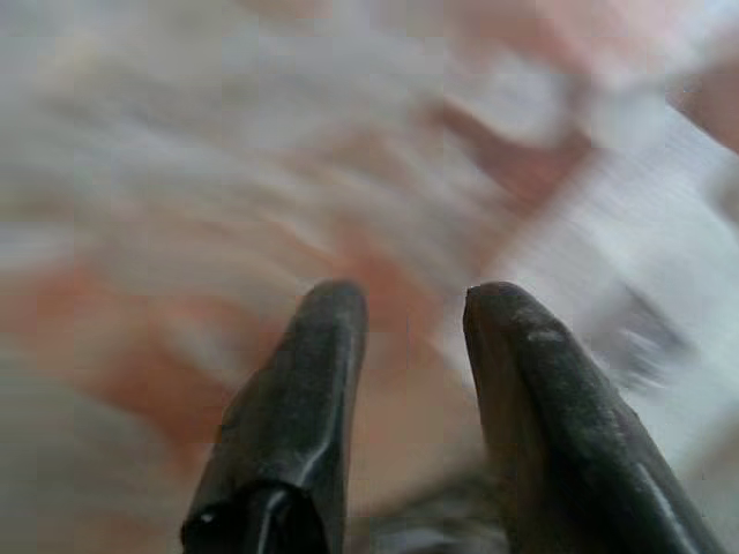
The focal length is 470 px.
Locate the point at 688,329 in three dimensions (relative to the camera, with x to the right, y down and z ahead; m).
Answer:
(0.118, 0.022, 0.171)

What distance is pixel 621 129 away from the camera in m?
0.151

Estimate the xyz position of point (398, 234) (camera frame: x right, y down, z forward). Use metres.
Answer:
(0.010, -0.012, 0.151)

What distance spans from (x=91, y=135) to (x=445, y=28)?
0.359ft

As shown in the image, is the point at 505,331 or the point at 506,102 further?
the point at 506,102

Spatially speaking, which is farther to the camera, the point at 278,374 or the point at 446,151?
the point at 446,151

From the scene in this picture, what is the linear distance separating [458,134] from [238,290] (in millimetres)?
85

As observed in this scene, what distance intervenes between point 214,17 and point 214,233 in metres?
0.062

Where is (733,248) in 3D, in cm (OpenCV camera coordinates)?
(13.0, -0.8, 16.4)

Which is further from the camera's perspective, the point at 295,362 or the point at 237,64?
the point at 237,64

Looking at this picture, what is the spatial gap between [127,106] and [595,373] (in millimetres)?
140

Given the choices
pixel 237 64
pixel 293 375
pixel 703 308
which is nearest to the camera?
pixel 293 375

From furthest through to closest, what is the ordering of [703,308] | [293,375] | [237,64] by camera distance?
1. [703,308]
2. [237,64]
3. [293,375]

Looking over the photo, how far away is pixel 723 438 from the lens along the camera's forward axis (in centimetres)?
18.6

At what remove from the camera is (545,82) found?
0.474 feet

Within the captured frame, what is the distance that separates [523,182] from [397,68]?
0.177 feet

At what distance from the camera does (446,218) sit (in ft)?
0.497

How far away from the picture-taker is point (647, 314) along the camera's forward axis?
0.168m

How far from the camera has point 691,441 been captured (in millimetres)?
185

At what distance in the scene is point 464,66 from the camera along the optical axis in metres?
0.141

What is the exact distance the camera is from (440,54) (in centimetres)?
14.0

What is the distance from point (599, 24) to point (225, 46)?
113 mm

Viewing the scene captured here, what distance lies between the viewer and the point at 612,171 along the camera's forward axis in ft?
0.504
